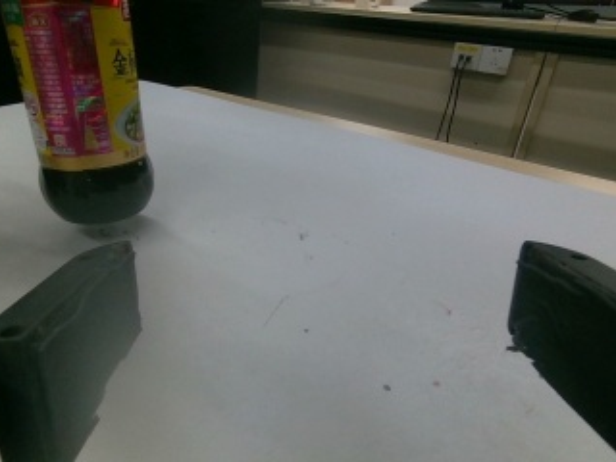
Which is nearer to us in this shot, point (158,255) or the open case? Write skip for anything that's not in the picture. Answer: skip
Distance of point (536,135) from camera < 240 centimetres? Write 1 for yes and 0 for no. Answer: 1
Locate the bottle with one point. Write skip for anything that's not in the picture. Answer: (81,95)
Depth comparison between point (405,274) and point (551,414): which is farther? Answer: Point (405,274)
